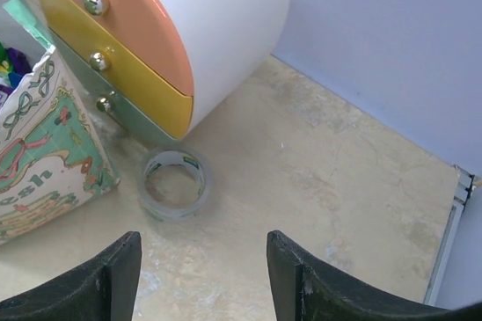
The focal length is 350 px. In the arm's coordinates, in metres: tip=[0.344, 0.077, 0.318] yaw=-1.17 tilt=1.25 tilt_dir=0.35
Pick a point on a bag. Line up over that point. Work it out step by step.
Bag: at (39, 163)
Going straight down, the gripper lands at: (165, 297)
Error right in the picture: about -0.113 m
Error up in the picture: about 0.086 m
Picture right, in the arm's axes = (cos(yaw), sin(yaw)) = (cos(-1.17), sin(-1.17)) = (0.390, -0.921)
Picture up, in the arm's axes = (-sin(yaw), cos(yaw)) = (0.921, 0.390)
Move = error right * picture right + error up * picture up = -0.113 * (0.390, -0.921) + 0.086 * (0.921, 0.390) = (0.035, 0.138) m
New position = tip + move = (0.344, 0.077) + (0.035, 0.138) = (0.379, 0.215) m
Distance to move = sqrt(0.035^2 + 0.138^2) = 0.142 m
Lined up already (within 0.02 m)? 0.142 >= 0.02, so no
